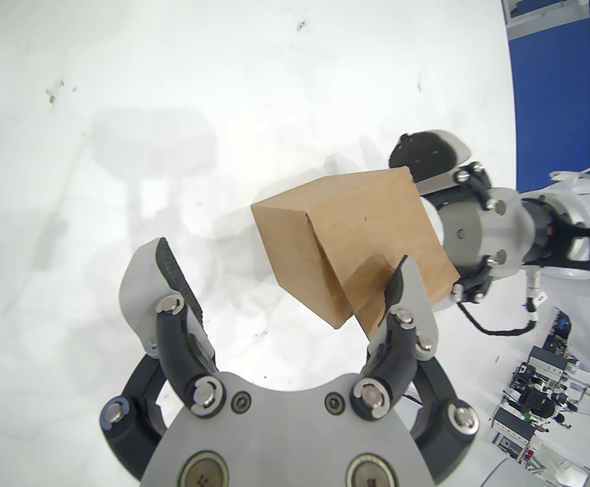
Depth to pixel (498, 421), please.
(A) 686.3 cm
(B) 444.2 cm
B
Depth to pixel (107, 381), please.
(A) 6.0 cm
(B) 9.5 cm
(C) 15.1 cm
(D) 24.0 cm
C
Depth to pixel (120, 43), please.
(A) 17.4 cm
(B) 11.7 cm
B
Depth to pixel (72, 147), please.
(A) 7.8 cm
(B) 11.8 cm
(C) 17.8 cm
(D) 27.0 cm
B
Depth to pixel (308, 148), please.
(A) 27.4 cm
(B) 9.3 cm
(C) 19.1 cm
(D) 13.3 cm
C
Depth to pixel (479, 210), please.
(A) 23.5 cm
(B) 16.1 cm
B
